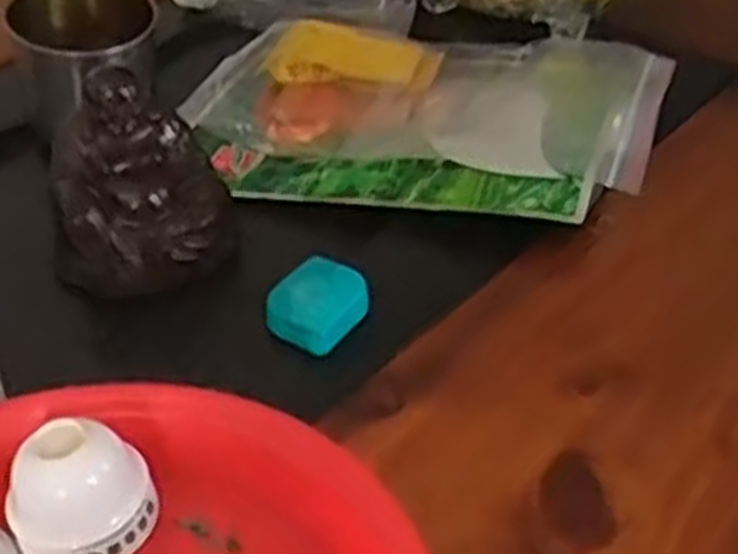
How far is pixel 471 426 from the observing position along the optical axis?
1.459ft

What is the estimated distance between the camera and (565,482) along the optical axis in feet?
1.38

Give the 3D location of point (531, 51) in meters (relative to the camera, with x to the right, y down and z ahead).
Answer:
(0.102, -0.142, 0.661)

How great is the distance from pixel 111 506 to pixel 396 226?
224mm

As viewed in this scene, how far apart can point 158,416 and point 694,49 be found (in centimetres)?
54.9

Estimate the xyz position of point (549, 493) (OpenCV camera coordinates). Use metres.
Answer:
(0.071, 0.085, 0.417)

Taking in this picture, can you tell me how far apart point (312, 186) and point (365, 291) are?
0.371 ft

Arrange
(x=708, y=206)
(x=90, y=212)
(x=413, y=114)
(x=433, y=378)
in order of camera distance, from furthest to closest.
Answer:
(x=708, y=206)
(x=413, y=114)
(x=90, y=212)
(x=433, y=378)

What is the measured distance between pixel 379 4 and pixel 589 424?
345mm

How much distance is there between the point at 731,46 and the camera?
78.0 centimetres

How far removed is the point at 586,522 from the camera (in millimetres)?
407

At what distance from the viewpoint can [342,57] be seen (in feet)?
2.19

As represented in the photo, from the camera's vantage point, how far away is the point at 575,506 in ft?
1.35

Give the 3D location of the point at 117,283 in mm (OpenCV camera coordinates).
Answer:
(-128, 3, 537)

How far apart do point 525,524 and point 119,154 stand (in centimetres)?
27.9

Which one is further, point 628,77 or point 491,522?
point 628,77

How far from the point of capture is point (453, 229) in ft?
1.79

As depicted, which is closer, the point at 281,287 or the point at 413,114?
the point at 281,287

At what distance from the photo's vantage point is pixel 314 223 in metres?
0.57

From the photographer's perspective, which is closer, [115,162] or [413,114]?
[115,162]

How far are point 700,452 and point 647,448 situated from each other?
2.0 cm

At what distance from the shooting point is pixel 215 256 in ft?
1.79

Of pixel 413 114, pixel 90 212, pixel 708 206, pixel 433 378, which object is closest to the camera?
pixel 433 378
